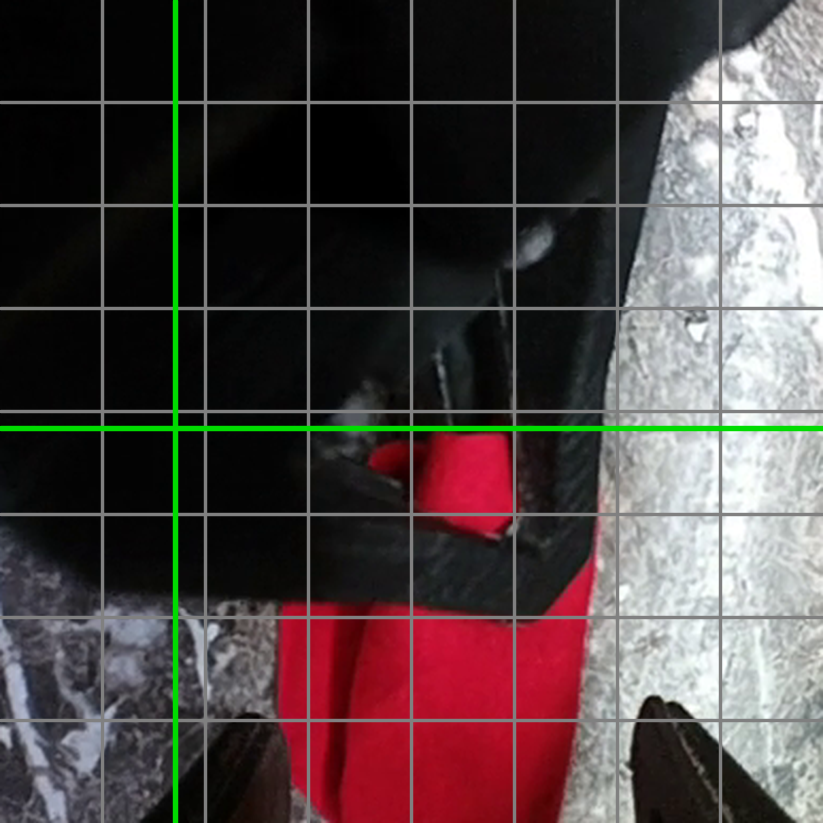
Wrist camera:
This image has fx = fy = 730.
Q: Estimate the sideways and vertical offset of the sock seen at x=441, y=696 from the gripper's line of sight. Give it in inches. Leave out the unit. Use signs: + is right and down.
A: [-0.1, -0.1]
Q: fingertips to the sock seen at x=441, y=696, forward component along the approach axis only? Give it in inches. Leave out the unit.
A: 0.3
